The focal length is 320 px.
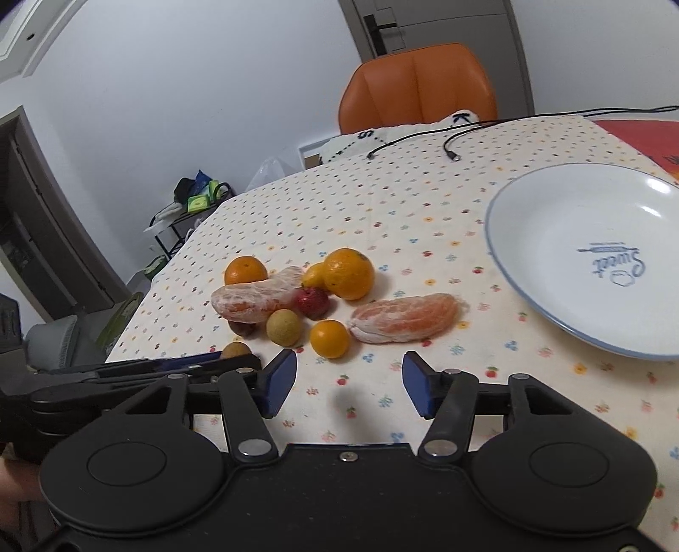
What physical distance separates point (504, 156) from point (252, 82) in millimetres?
1619

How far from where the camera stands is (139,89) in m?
1.408

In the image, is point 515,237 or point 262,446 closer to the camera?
point 262,446

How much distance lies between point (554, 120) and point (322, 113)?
55.46 inches

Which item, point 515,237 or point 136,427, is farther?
point 515,237

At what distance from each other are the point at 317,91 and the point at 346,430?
5.633ft

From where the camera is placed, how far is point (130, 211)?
1998 mm

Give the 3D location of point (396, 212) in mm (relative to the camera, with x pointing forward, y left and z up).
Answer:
(319, -48, 70)

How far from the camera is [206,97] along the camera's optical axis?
4.870 ft

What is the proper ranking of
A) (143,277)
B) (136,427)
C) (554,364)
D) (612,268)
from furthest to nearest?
(143,277), (612,268), (554,364), (136,427)

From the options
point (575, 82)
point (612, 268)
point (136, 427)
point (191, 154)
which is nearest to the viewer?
point (136, 427)

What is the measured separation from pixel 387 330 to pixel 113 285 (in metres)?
2.931

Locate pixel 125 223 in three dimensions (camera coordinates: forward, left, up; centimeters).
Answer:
(207.1, 182.0, 46.3)

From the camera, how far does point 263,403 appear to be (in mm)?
93

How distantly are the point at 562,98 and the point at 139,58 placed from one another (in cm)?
235.8

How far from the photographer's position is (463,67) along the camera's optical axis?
0.659 meters

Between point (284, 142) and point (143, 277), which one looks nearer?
point (284, 142)

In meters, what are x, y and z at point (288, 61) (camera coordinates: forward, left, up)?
(1.365, 0.323, 1.158)

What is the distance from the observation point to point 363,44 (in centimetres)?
127.7

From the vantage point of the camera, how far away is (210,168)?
1.783 meters

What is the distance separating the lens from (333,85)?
1.448 meters

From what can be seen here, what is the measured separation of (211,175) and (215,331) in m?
1.864

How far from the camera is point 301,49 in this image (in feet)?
4.330
